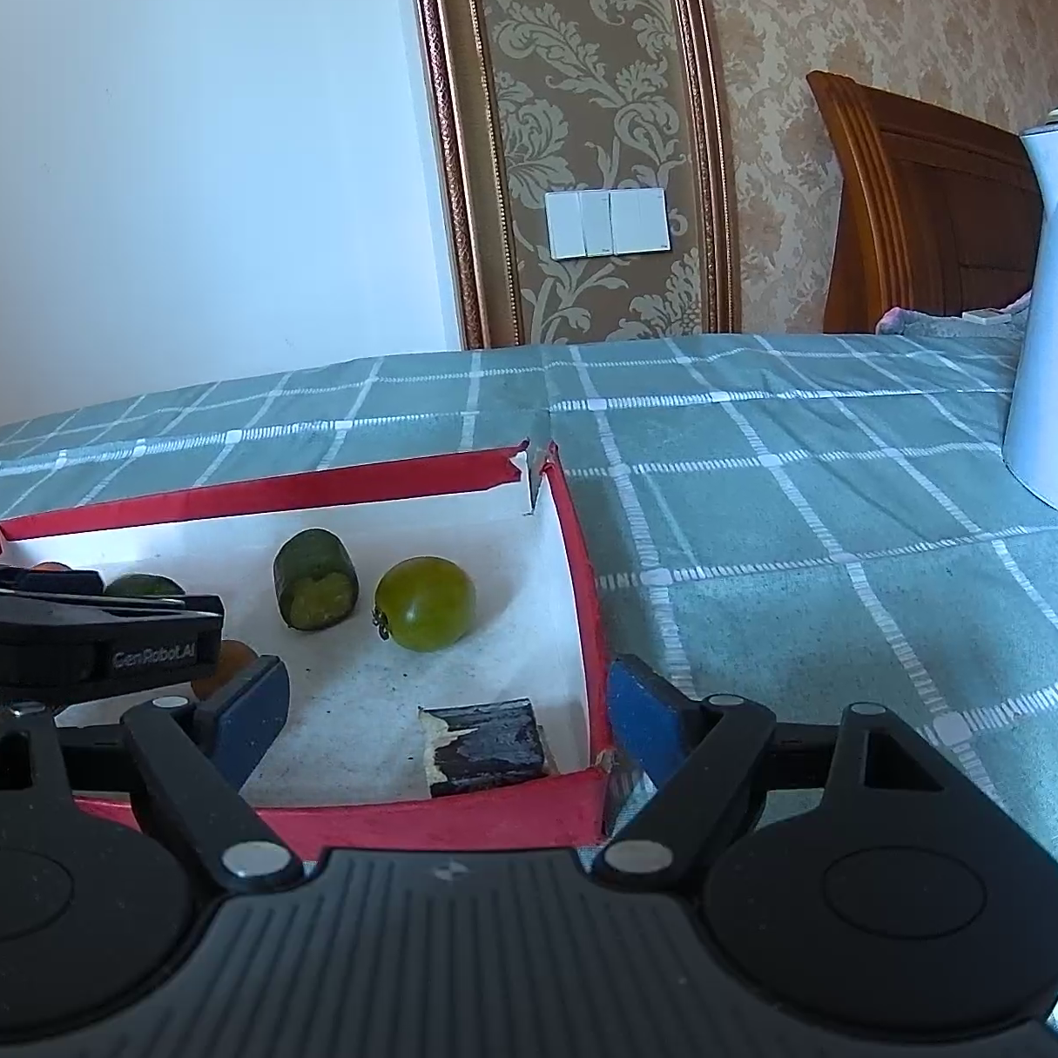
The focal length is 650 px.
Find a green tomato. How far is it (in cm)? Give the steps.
Location: (423, 601)
Edge pixels: (374, 604), (475, 604)
Size in pixels = 475 - 374 = 101 px
Real size ≈ 3.6 cm
Distance from the camera = focal length * real size / size in pixels = 650 * 3.6 / 101 = 23.2 cm
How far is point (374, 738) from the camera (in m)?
0.205
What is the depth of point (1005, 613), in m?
0.198
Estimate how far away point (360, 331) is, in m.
0.870
